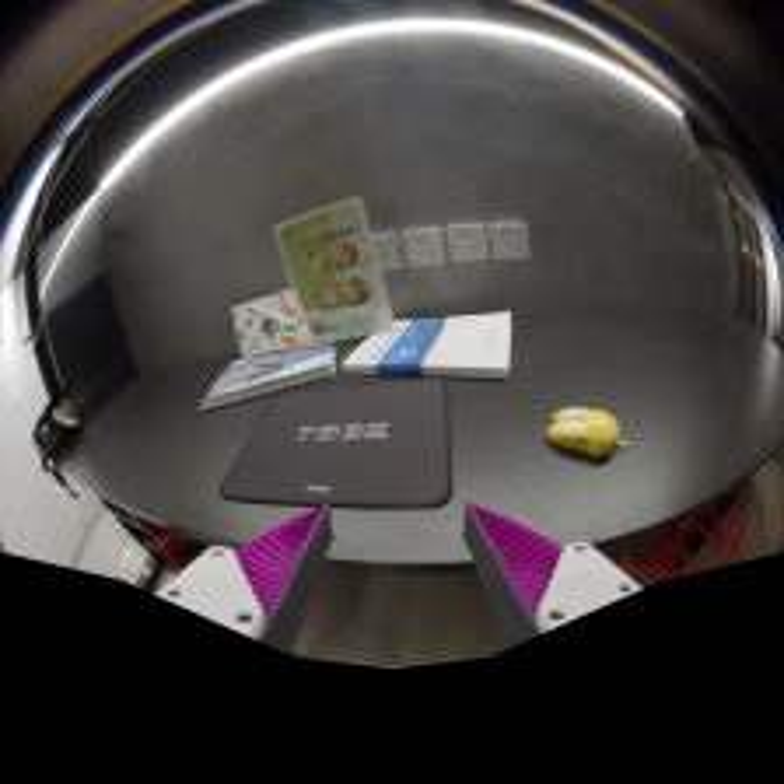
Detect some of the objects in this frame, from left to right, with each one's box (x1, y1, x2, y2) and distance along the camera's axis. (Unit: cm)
notebook: [200, 346, 336, 410], 62.4 cm
black mouse pad: [220, 378, 452, 508], 38.5 cm
white patterned card: [231, 290, 312, 357], 74.8 cm
green picture sign: [276, 200, 392, 343], 63.6 cm
white and blue book: [343, 312, 511, 378], 54.4 cm
white wall socket: [374, 231, 402, 270], 65.6 cm
white wall socket: [402, 228, 444, 266], 64.6 cm
white wall socket: [448, 224, 490, 262], 62.7 cm
white wall socket: [490, 220, 532, 259], 60.7 cm
yellow computer mouse: [546, 406, 620, 458], 28.4 cm

